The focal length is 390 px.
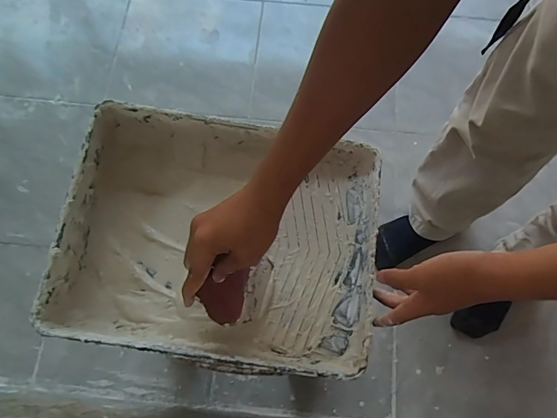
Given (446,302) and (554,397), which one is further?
(554,397)

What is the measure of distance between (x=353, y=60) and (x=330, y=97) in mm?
35

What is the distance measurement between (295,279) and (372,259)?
0.308 feet

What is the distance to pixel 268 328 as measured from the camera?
0.455 metres

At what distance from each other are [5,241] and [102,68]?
1.680 ft

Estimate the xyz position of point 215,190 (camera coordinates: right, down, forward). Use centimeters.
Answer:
(-8.1, -2.3, 50.4)

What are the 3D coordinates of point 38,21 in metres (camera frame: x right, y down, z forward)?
(-0.684, -0.532, 1.113)

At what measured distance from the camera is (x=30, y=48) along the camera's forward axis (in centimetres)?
110.3

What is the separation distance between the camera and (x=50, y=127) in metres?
1.019

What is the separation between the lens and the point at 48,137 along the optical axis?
3.331ft

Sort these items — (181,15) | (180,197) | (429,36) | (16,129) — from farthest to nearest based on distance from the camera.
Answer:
(181,15)
(16,129)
(180,197)
(429,36)

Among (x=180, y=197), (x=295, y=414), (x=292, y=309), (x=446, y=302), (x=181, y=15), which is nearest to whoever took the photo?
(x=446, y=302)

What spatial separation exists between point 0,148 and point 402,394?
1142 mm

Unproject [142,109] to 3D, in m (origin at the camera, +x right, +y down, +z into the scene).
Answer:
(-0.163, -0.119, 0.472)

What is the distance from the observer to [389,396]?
34.13 inches

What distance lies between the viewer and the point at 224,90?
106.8cm

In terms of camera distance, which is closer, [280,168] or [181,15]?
[280,168]

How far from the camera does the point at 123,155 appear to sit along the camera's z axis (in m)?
0.511

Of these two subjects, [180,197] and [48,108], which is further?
[48,108]

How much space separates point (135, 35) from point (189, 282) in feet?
3.181

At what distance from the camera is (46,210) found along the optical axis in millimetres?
952

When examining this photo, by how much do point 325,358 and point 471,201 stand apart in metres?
0.519

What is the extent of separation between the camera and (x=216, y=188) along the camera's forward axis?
50.5cm
